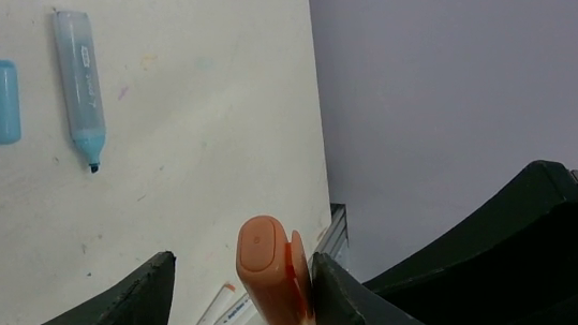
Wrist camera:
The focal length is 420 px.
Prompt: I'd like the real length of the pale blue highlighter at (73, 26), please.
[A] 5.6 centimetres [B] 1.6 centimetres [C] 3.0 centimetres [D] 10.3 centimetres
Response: [D] 10.3 centimetres

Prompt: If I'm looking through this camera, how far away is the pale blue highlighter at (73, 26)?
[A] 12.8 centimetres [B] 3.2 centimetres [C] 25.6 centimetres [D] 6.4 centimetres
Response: [C] 25.6 centimetres

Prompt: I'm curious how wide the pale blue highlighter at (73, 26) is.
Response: 2.1 centimetres

